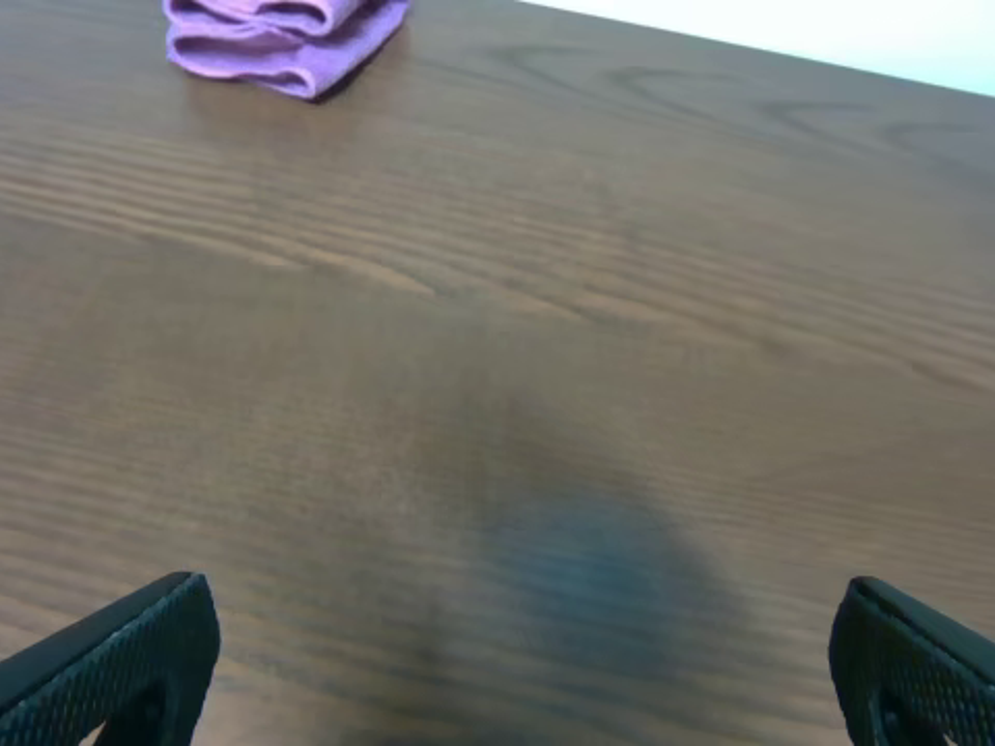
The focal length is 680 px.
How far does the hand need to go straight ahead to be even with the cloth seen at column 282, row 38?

Roughly 36.5cm.

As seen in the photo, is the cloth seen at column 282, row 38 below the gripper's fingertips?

No.

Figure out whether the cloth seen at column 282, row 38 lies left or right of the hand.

Left.

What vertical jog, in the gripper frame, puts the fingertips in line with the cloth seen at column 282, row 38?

7.6cm up.

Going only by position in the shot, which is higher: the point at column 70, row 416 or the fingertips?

The point at column 70, row 416.

